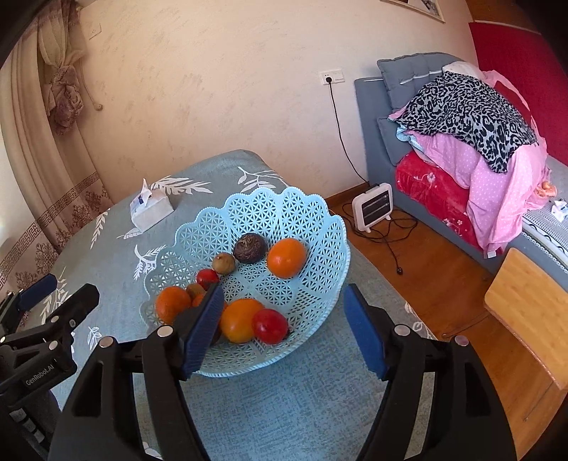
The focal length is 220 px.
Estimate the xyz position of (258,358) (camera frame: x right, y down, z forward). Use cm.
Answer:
(-1.6, 9.1, 14.0)

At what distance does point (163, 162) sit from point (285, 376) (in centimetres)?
123.8

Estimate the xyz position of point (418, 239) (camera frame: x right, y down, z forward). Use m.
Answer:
(0.817, 0.037, 1.118)

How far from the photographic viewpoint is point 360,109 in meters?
1.250

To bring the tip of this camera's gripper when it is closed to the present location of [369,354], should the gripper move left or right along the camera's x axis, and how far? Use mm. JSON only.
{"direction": "right", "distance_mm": 34}

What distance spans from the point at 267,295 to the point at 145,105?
122.1 centimetres

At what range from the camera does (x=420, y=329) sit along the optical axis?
15.1 centimetres

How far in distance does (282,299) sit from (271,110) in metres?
1.199

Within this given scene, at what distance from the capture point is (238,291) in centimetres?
22.9

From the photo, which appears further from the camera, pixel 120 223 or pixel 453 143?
pixel 453 143

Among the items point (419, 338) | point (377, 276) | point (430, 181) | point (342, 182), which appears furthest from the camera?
point (342, 182)

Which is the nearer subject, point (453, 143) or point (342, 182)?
point (453, 143)

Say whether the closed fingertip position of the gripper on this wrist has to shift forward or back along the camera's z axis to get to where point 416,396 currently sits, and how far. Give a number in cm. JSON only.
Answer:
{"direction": "back", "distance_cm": 8.9}

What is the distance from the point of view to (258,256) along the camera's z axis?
245 mm

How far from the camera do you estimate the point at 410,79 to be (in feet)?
3.223

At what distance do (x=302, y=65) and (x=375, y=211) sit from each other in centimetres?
100.9

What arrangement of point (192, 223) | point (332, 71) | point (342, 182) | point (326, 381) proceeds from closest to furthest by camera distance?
1. point (326, 381)
2. point (192, 223)
3. point (332, 71)
4. point (342, 182)

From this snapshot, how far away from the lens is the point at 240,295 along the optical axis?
22.4cm

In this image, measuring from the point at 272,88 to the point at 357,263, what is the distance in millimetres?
1203

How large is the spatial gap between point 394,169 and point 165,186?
131.2 cm

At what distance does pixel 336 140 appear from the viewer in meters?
1.350

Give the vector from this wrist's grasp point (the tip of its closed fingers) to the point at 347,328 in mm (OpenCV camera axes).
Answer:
(53, 42, 33)

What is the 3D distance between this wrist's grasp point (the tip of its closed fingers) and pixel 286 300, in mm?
82

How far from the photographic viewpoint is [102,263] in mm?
362

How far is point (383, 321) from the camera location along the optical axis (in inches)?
3.11

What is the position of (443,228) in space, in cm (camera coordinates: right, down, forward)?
(93.9, -2.5, 101.3)

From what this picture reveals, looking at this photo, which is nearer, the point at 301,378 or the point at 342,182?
the point at 301,378
